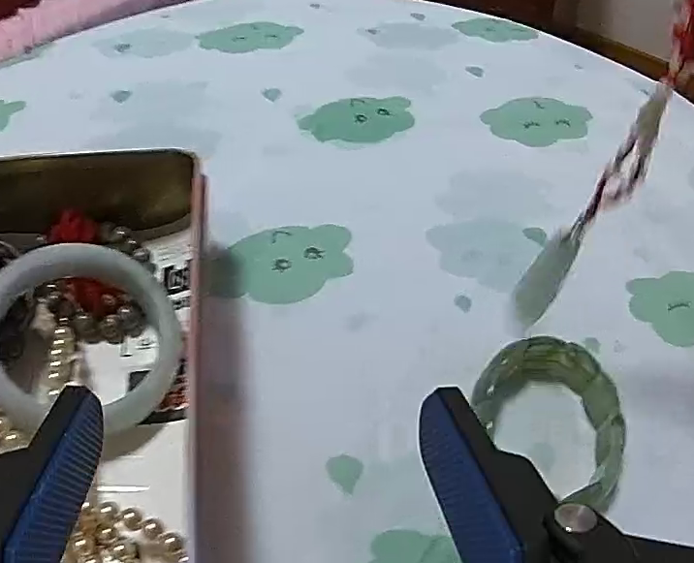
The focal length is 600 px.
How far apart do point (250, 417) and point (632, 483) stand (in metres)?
0.13

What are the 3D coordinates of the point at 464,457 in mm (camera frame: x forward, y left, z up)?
(97, -20, -30)

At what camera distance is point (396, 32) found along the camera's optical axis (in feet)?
1.27

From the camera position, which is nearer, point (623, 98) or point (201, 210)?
point (201, 210)

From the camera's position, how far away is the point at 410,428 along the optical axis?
0.19 meters

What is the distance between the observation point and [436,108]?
1.073 feet

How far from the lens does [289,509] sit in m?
0.17

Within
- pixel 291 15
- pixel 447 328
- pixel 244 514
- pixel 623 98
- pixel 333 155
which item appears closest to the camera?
pixel 244 514

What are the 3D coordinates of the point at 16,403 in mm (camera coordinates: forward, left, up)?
(156, 97, -38)

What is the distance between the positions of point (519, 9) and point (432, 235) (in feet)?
4.55

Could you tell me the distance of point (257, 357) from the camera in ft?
0.69

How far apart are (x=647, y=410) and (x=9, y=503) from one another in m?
0.21

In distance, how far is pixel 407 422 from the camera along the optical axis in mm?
196

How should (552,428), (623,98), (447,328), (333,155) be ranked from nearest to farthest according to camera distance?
(552,428) < (447,328) < (333,155) < (623,98)

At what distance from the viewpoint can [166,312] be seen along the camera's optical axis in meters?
0.20

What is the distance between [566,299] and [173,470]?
16.5 centimetres

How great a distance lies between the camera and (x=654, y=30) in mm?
1557

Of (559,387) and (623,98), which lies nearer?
(559,387)

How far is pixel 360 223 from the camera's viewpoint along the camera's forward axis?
0.859 feet

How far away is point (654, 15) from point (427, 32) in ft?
5.19

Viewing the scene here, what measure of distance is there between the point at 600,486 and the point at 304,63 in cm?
29.0

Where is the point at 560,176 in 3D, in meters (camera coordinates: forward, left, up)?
(0.292, -0.112, 0.052)

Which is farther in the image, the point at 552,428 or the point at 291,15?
the point at 291,15
